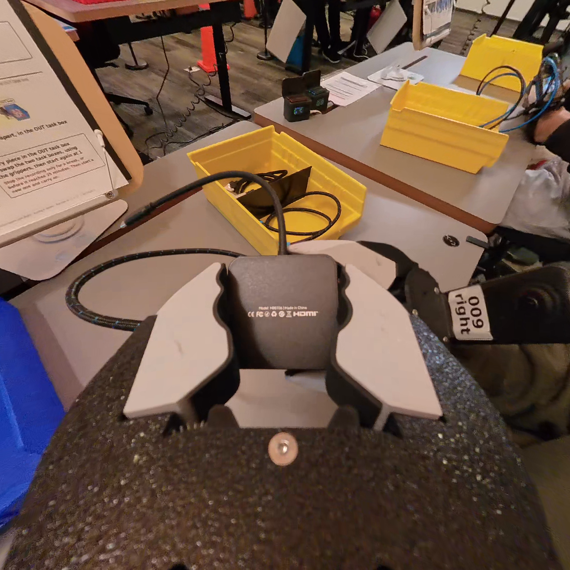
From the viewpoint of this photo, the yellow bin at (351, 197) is 46.4 centimeters away.
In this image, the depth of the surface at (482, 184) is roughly 61.2 centimeters.
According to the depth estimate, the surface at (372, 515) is 4.1 centimeters from the camera.
